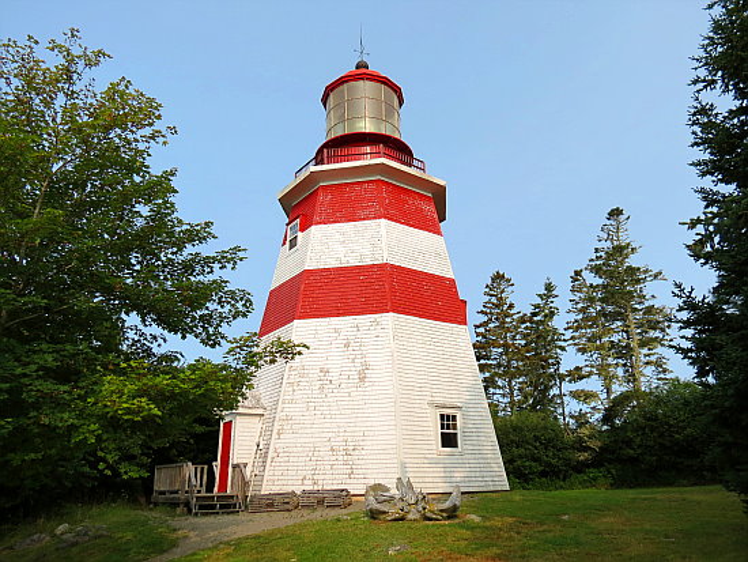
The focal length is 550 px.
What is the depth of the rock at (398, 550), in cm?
866.4
